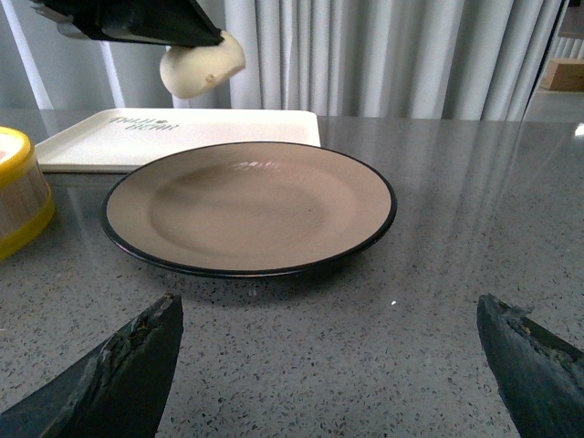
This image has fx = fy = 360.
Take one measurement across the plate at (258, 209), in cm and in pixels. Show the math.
True span ≈ 21.0 cm
Edges: (101, 220), (395, 199)
Span in pixels = √((395 − 101)² + (220 − 199)²) = 295 px
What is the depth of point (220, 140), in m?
0.55
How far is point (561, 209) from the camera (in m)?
0.37
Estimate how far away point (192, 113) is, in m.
0.67
